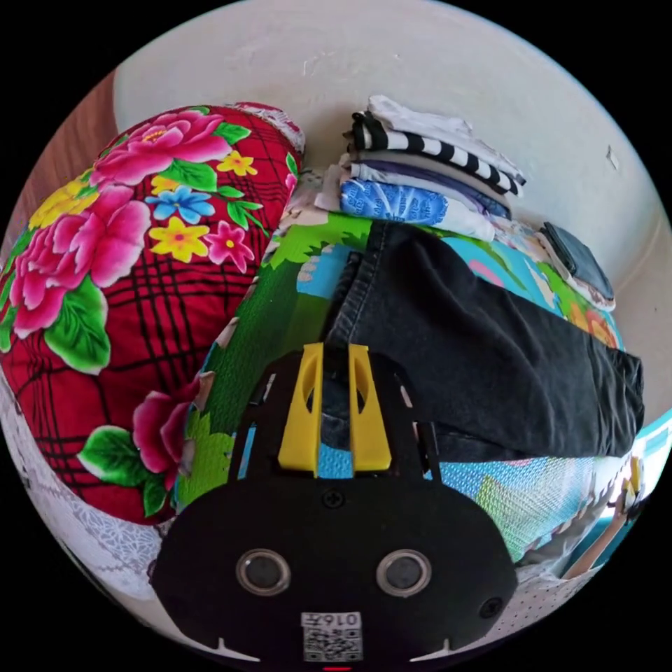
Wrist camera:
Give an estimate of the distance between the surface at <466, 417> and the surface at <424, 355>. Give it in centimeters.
Around 11 centimeters.
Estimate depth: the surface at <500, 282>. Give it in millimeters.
398 millimeters from the camera.
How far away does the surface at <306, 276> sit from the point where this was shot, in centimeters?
It's 35 centimeters away.
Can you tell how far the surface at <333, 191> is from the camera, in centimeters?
I'd say 47 centimeters.
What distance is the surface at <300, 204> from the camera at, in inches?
Estimated at 20 inches.
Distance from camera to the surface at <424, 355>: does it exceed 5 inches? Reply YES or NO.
YES
